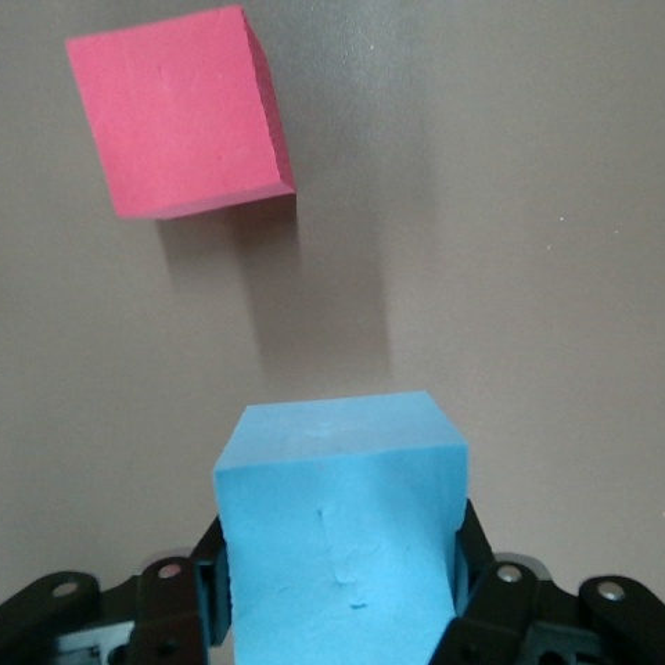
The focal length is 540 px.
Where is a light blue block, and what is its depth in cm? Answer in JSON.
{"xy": [341, 492], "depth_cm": 12.9}
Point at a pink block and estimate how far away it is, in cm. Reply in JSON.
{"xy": [178, 96], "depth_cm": 18.7}
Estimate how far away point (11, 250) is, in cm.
24.9
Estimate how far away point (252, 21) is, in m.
0.24
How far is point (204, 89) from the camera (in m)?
0.19
